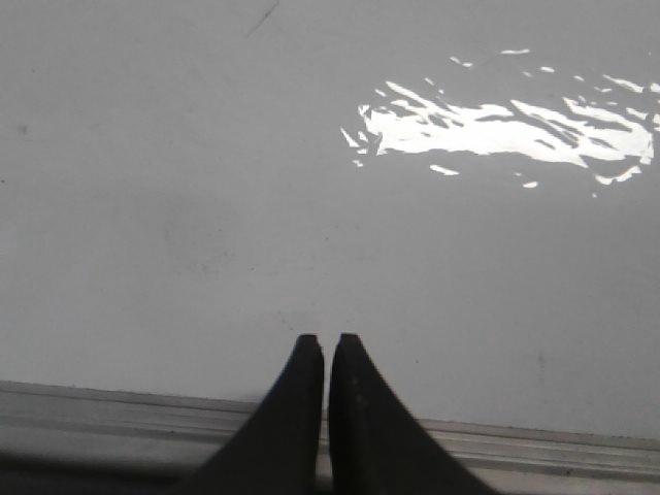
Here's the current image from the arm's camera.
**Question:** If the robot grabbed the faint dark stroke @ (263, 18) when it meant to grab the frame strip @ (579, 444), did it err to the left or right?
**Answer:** left

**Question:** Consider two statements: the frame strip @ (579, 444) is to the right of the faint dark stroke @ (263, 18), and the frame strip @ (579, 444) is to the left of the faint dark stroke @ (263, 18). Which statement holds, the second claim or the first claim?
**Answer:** the first claim

